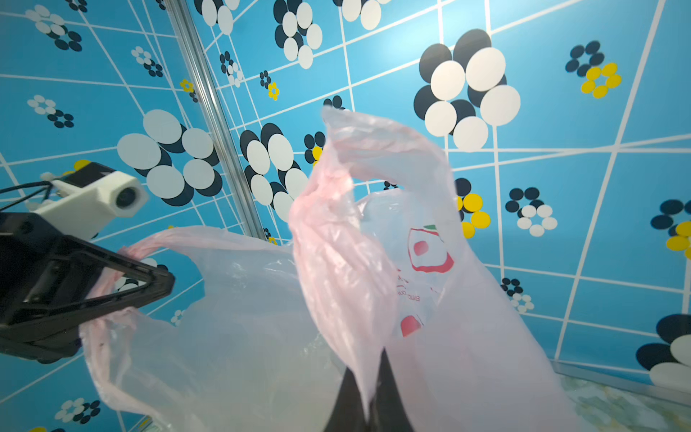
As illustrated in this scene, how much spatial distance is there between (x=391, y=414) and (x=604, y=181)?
44.8cm

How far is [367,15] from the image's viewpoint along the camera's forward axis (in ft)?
1.421

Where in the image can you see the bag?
[355,243]

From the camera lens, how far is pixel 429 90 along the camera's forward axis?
422mm

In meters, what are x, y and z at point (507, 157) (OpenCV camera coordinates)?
(0.234, -0.081, 0.395)

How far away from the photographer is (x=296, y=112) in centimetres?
57.7

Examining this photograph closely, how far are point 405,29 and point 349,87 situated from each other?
0.457 feet

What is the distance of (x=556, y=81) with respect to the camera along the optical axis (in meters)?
0.336

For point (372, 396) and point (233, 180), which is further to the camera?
point (233, 180)

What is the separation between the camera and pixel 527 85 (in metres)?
0.353

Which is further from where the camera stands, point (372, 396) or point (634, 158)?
point (634, 158)

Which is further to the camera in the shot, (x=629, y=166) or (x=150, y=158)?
(x=150, y=158)

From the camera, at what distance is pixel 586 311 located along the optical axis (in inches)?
15.99

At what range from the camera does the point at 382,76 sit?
453mm

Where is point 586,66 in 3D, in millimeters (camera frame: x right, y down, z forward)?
(291, -178, 317)

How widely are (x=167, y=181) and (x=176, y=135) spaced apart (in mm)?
114

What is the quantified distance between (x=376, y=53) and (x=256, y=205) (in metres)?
0.549

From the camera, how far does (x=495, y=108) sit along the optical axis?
382 millimetres
